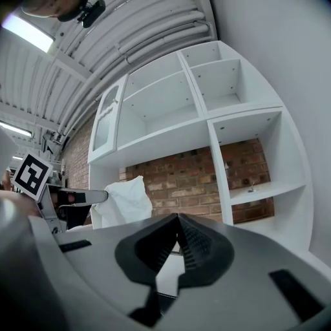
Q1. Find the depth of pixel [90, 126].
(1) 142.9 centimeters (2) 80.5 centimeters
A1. (1)

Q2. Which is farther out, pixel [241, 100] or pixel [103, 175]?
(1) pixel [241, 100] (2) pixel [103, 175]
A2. (2)

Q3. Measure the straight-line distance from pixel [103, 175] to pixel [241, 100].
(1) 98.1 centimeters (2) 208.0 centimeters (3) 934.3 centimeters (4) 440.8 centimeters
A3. (1)

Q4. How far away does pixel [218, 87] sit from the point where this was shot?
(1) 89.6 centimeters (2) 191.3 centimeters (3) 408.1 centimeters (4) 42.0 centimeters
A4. (4)

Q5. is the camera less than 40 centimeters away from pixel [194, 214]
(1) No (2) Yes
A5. (1)

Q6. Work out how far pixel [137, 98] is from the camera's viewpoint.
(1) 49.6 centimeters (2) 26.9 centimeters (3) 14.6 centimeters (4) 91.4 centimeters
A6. (1)

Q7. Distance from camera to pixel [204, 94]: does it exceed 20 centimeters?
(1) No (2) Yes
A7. (2)

